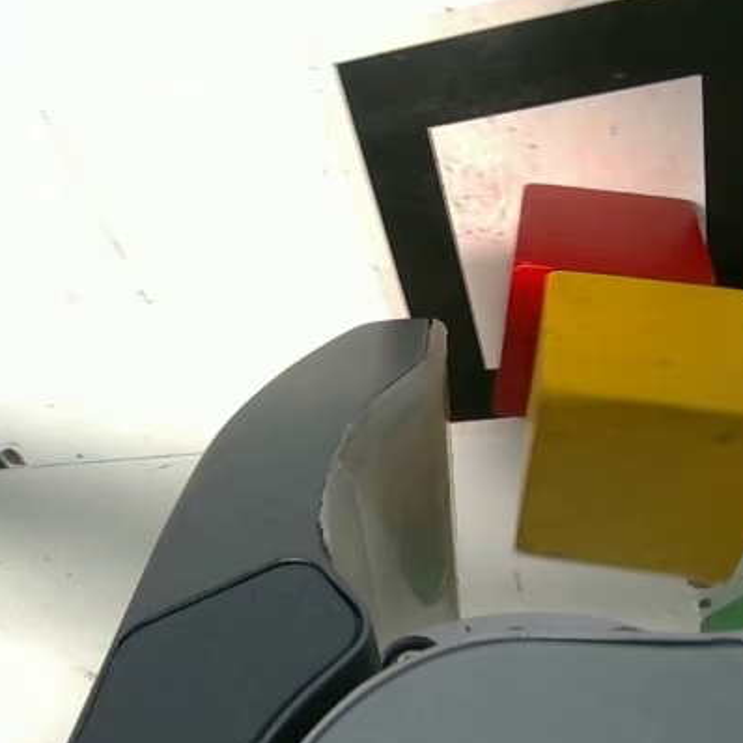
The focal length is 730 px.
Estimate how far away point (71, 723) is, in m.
0.39
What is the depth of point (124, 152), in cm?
18.7
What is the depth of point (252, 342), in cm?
21.8
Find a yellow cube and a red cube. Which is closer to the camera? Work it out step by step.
Yellow cube: at (663, 413), depth ≈ 11.4 cm
Red cube: at (581, 230), depth ≈ 15.7 cm
Depths: 11.4 < 15.7
Closer to the camera: yellow cube
